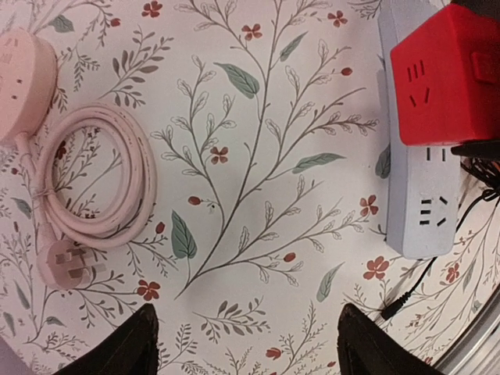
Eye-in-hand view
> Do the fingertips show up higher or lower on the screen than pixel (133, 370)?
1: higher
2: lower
1
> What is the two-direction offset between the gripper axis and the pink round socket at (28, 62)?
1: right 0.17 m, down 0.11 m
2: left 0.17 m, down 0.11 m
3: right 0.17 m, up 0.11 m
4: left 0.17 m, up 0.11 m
4
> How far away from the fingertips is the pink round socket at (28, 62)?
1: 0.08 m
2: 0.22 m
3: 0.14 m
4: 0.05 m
2
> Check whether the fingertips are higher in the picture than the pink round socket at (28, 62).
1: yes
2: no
2
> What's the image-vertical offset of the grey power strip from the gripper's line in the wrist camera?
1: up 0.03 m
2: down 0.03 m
1
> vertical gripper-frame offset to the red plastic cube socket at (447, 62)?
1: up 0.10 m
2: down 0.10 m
1
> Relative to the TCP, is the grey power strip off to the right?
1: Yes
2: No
1
